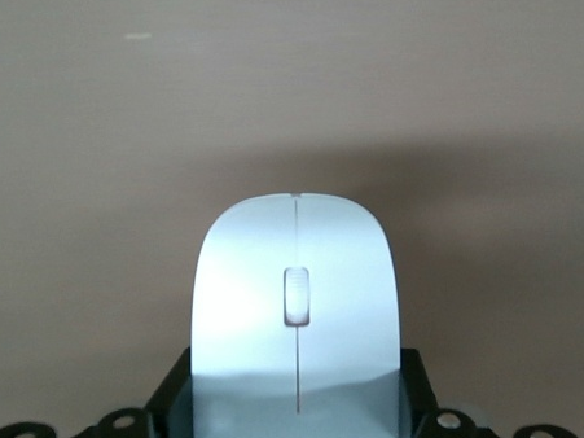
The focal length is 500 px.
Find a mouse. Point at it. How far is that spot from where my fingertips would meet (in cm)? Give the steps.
Where the fingertips would meet: at (300, 373), depth ≈ 16.4 cm
Mouse: at (294, 332), depth ≈ 13.5 cm
Forward = object depth − fingertip depth = 13.5 − 16.4 = -2.9 cm
Right of the fingertips ≈ 0.0 cm
Down from the fingertips ≈ -2.2 cm
Straight-line distance = √(forward² + right² + down²) = √((-2.9)² + 0.0² + (-2.2)²) = 3.6 cm
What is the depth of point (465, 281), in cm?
25.1
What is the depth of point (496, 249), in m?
0.247
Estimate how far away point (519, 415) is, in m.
0.266
